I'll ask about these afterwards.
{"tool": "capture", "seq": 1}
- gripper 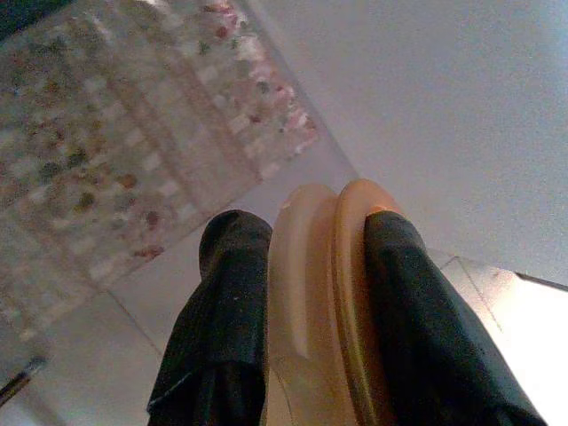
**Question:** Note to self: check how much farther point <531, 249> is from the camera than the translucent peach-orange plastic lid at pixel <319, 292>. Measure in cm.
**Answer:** 30.8

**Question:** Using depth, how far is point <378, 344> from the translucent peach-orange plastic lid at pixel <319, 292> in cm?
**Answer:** 1.3

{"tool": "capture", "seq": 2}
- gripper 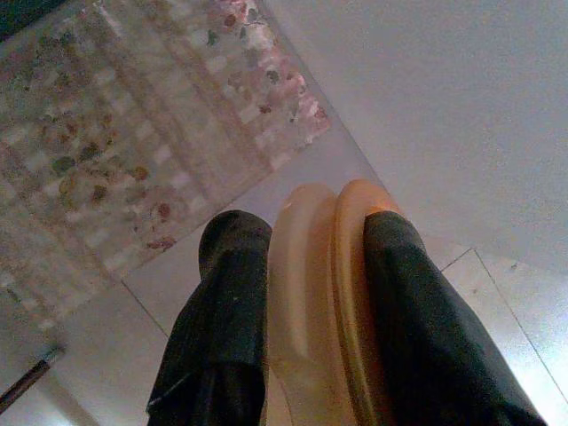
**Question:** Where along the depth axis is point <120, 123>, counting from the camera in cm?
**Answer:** 63.2

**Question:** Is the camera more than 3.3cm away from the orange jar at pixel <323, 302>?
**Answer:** Yep.

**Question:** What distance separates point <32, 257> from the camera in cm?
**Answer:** 63.1

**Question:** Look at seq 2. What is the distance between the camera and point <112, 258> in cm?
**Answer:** 65.4

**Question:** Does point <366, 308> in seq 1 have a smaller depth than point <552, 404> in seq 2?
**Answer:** Yep.

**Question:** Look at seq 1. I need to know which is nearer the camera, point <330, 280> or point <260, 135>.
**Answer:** point <330, 280>

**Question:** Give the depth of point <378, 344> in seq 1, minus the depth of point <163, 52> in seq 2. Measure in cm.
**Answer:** -57.1

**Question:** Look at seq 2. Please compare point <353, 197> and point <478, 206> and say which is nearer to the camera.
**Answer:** point <353, 197>

